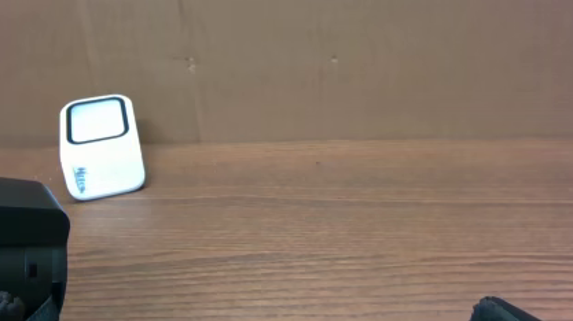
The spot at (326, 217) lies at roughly 18.2 inches from the camera.
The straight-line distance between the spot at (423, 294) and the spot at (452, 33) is 13.6 inches.
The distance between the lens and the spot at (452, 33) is 22.2 inches.
